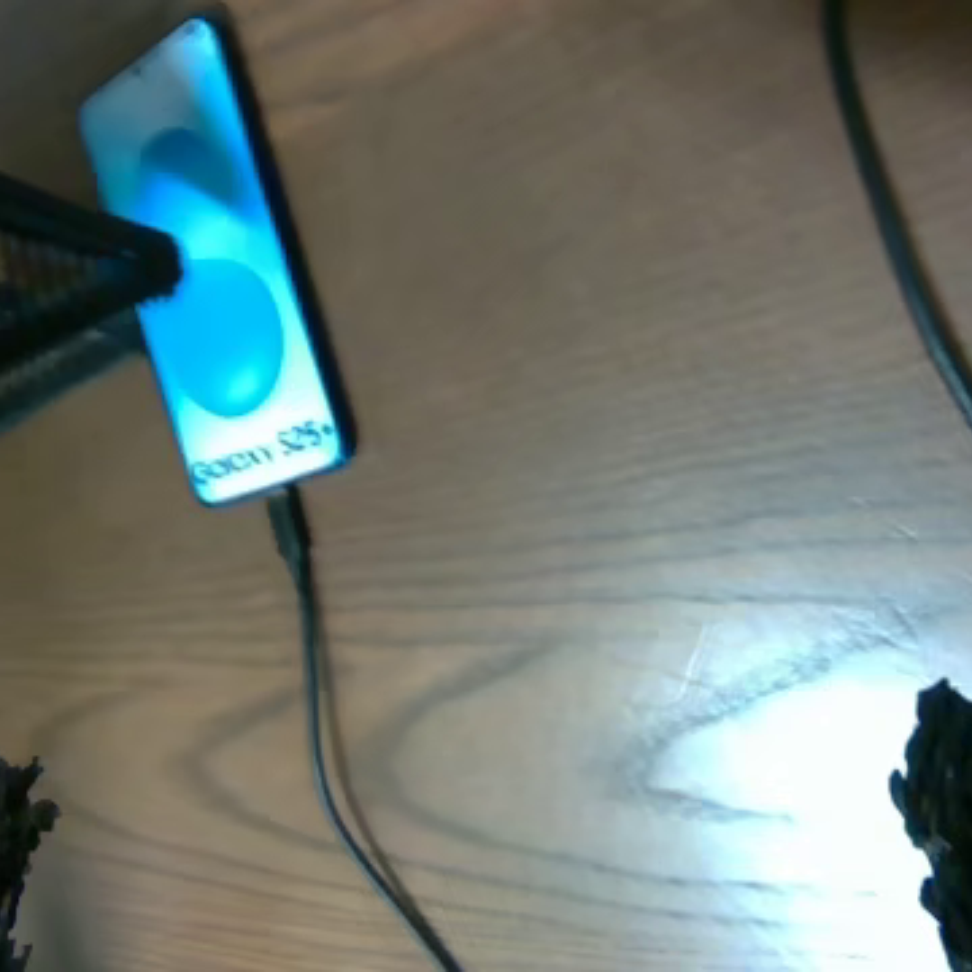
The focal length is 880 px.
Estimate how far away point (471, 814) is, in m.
0.30
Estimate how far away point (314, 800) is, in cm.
33.4
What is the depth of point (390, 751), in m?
0.31
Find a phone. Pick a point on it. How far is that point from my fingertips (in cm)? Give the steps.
Where the fingertips would meet: at (433, 804), depth ≈ 9.5 cm
Phone: at (182, 157), depth ≈ 29.9 cm
Ahead = object depth − fingertip depth = 29.9 − 9.5 = 20.4 cm
Right of the fingertips ≈ -8.6 cm
Down from the fingertips ≈ -14.6 cm
Total distance = √(ahead² + right² + down²) = √(20.4² + (-8.6)² + (-14.6)²) = 26.5 cm
